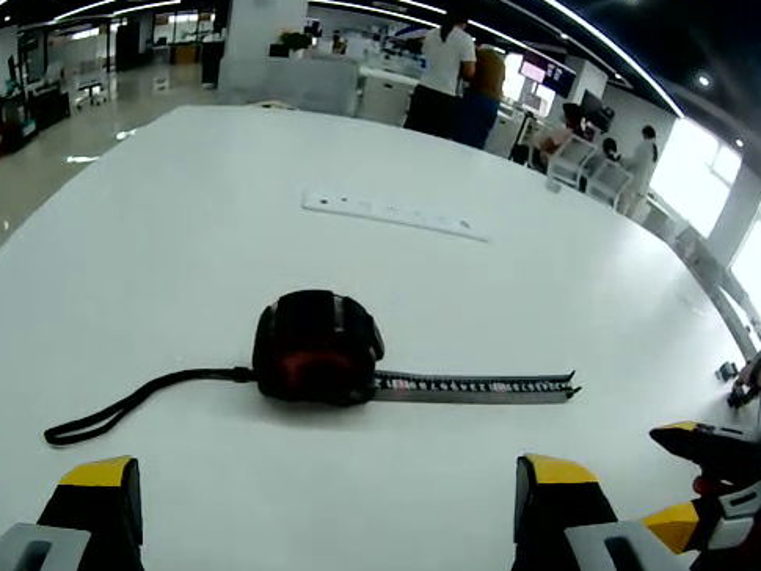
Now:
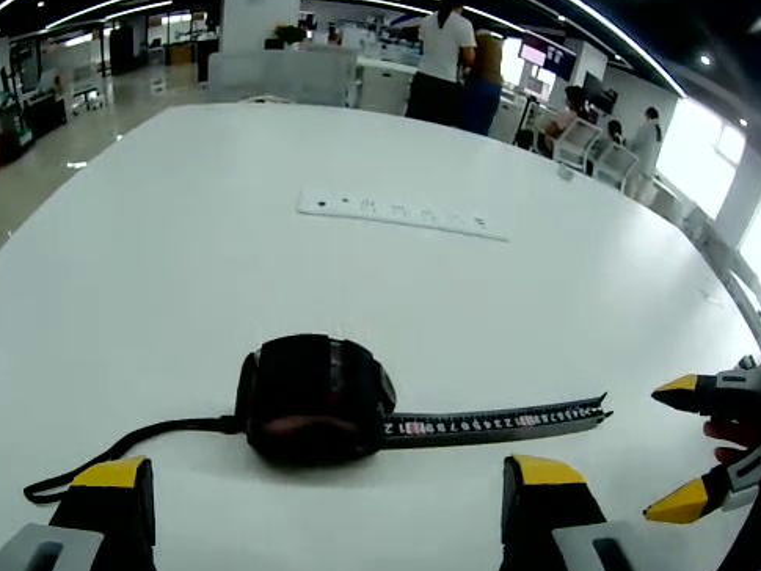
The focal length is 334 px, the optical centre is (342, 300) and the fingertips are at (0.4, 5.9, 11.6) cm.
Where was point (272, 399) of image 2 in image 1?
[287, 340]
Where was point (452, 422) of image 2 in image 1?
[433, 382]
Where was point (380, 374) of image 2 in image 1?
[372, 325]
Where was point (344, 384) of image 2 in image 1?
[345, 330]
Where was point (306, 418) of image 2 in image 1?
[315, 354]
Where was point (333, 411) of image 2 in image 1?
[337, 348]
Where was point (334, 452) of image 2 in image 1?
[333, 397]
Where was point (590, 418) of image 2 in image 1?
[559, 392]
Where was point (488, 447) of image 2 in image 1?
[465, 407]
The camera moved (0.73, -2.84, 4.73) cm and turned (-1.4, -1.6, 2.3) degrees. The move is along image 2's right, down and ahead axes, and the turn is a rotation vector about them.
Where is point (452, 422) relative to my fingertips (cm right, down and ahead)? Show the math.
Same point in image 1: (433, 382)
Lens distortion: too large to triangulate
Estimated depth ~ 22.3 cm
Right of the camera ~ 8.0 cm
Down from the camera ~ 8.9 cm
From the fingertips = (right, down, depth) - fingertips = (8.0, 8.9, 22.3) - (0.4, 5.9, 11.6) = (7.6, 3.0, 10.7) cm
Between the fingers? no
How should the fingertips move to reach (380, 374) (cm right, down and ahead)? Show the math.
Same point in image 1: (372, 325)
Lens distortion: small
Without the rotation = (372, 325) rotated by (1.4, 1.6, -2.3) degrees = (382, 315)
Parallax in y = 315 - 374 = -59 px
Pixels from centre = 315 - 300 = 15 px
Depth = (focal length * move down - pixels from centre * move ahead) / parallax = (334 * (-2.84) - 15 * 4.73) / (-59) = (-948.56 - 70.95) / (-59) = -1019.51 / (-59) = 17.3 cm
Right of the camera = (x - centre x) * depth / focal length = (380 - 342) * 17.3 / 334 = 2.0 cm
Down from the camera = (y - centre y) * depth / focal length = (374 - 300) * 17.3 / 334 = 3.8 cm
From the fingertips = (right, down, depth) - fingertips = (2.0, 3.8, 17.3) - (0.4, 5.9, 11.6) = (1.6, -2.1, 5.7) cm
Between the fingers? no
